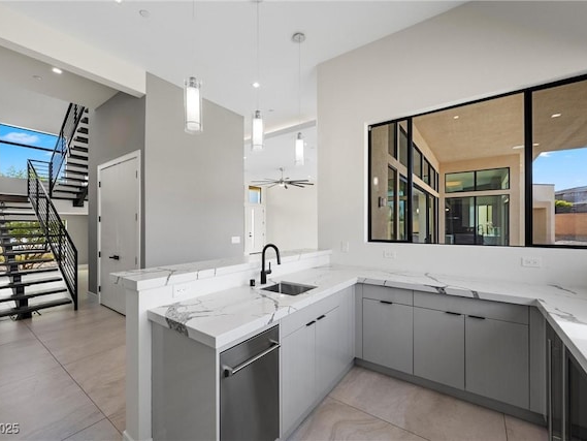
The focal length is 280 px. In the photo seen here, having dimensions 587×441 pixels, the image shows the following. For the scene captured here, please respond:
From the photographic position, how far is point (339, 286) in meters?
2.31

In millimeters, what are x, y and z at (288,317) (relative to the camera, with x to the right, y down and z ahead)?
(-33, 605, 1725)

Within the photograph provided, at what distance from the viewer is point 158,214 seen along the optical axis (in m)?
3.83

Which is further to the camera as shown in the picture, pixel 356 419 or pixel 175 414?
pixel 356 419

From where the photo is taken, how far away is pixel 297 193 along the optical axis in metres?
11.5

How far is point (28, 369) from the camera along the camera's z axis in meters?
2.54

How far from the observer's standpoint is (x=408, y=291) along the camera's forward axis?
2.34m

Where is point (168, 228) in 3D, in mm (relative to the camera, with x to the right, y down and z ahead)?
(-1802, 116, 3957)

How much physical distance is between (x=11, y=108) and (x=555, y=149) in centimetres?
1035

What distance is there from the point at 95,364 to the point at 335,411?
7.63 ft

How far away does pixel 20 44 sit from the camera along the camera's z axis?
268 centimetres

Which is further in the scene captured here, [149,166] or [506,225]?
[149,166]

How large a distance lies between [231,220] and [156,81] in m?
2.39

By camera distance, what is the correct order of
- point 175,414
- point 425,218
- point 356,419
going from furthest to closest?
point 425,218 → point 356,419 → point 175,414

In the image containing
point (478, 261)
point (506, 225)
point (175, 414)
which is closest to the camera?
point (175, 414)

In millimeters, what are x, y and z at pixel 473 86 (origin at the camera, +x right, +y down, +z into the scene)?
(1668, -1250, 2580)

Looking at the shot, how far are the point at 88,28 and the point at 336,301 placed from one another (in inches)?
147

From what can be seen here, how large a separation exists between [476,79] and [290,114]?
3.24 m

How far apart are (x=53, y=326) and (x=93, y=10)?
3.73 meters

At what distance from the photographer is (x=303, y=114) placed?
5.20 meters

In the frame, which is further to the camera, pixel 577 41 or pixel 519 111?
pixel 519 111

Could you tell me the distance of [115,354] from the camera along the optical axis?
2858 mm

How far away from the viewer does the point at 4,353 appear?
2.82m
